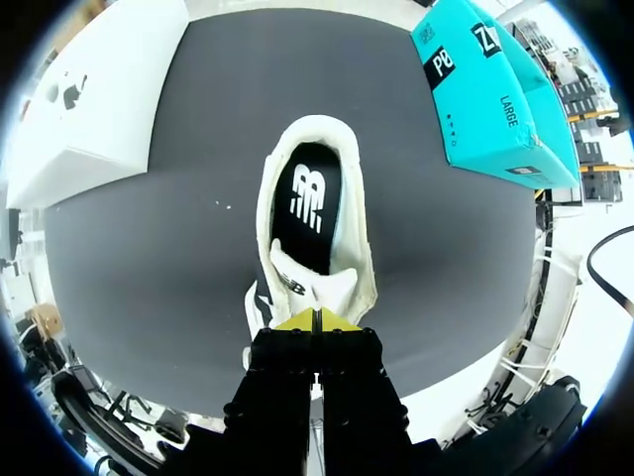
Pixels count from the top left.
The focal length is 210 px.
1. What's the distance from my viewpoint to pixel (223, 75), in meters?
0.197 m
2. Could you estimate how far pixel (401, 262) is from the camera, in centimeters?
25.0 cm
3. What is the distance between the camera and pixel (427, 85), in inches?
9.5 in
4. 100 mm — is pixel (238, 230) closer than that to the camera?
no
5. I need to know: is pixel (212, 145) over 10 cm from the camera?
yes
